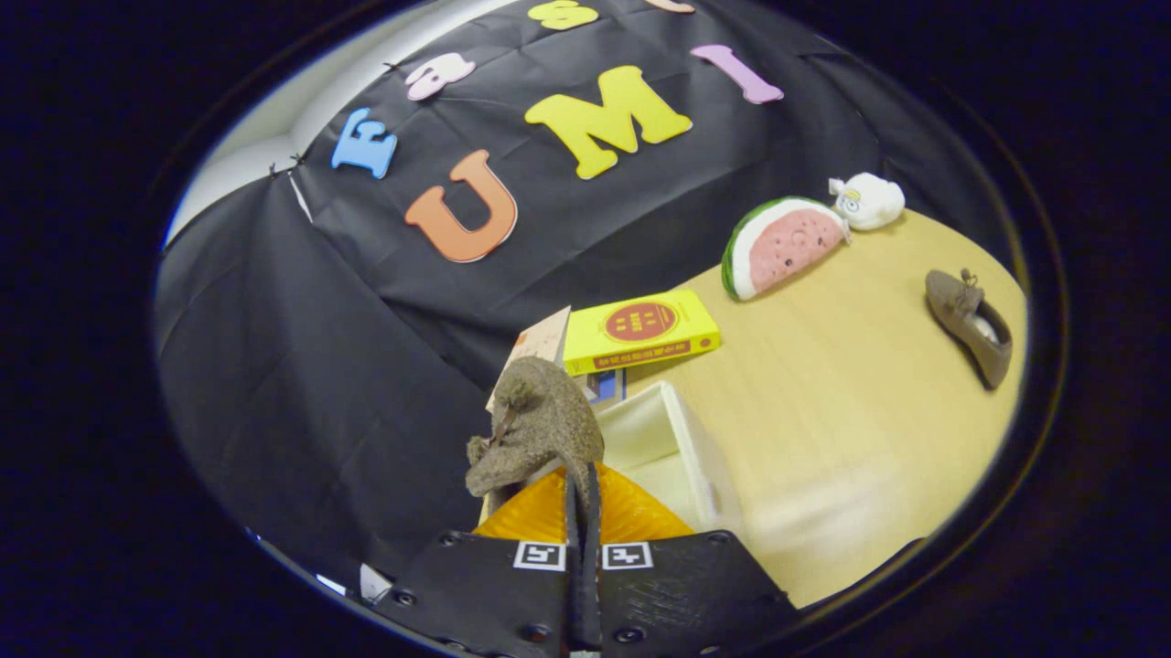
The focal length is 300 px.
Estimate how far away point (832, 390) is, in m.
0.279
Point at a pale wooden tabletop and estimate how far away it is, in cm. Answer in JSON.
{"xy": [822, 401], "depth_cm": 27.8}
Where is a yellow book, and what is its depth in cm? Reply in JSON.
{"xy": [640, 331], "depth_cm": 50.4}
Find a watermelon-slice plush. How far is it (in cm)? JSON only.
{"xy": [782, 246], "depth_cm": 44.1}
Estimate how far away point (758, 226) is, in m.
0.459
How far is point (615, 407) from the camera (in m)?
0.275
